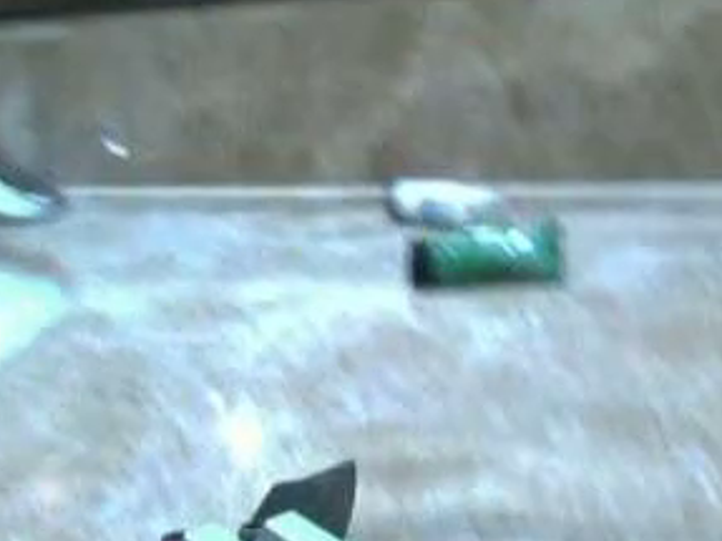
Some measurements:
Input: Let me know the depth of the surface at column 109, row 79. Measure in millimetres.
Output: 837 millimetres
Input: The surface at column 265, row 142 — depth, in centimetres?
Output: 77.9 centimetres
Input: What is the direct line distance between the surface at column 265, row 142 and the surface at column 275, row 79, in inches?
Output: 1.8 inches
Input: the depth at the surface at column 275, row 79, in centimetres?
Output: 76.0 centimetres
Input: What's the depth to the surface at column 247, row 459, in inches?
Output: 16.1 inches
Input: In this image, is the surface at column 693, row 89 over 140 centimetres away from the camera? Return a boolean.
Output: false
